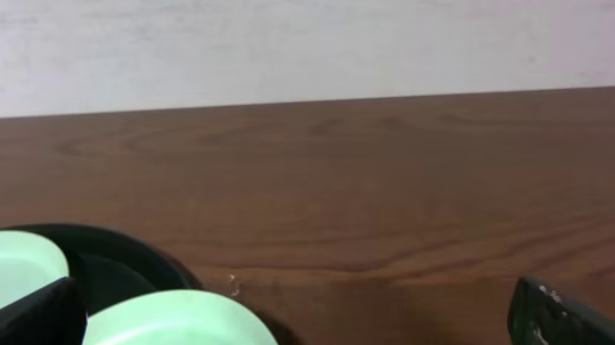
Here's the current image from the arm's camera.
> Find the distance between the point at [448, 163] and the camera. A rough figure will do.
About 45 centimetres.
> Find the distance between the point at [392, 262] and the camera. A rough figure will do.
About 34 centimetres.
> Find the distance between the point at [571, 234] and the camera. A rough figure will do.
About 36 centimetres.
